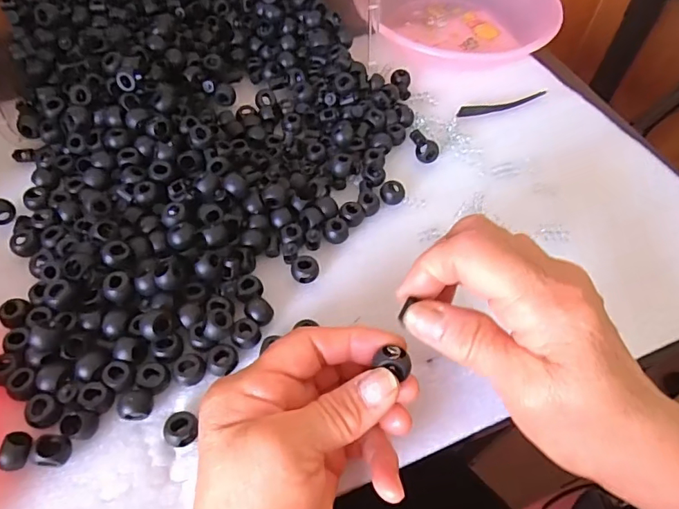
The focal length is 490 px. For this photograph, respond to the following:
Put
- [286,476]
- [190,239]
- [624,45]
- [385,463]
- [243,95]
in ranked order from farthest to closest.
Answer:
[624,45] > [243,95] > [190,239] > [385,463] > [286,476]

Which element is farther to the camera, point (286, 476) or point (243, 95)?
point (243, 95)

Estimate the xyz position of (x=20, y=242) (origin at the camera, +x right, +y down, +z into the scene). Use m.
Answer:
(-0.206, -0.008, 0.319)

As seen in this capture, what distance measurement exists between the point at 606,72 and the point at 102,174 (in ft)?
2.352

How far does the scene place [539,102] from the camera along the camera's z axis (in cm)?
43.3

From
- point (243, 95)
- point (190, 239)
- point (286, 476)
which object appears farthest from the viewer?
point (243, 95)

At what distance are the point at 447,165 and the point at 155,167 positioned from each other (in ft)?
0.700

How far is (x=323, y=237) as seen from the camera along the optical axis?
0.336m

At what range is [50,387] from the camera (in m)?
0.259

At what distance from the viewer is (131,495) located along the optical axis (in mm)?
245

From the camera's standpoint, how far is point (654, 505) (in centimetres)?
20.2

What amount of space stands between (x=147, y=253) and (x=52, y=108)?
0.144m

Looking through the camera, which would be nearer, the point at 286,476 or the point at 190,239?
the point at 286,476

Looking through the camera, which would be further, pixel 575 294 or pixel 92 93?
pixel 92 93

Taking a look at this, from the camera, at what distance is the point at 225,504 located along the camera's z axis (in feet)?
0.619

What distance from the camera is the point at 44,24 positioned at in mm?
371

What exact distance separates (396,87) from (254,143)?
0.436 feet

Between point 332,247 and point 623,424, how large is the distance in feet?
0.651

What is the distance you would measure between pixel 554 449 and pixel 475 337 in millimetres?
54

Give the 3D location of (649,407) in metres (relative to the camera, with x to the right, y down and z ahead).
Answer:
(0.124, 0.061, 0.197)

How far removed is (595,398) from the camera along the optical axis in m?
0.183

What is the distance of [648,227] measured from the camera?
0.343m

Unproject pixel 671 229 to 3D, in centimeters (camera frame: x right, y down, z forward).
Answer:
(23.0, -1.8, 34.3)
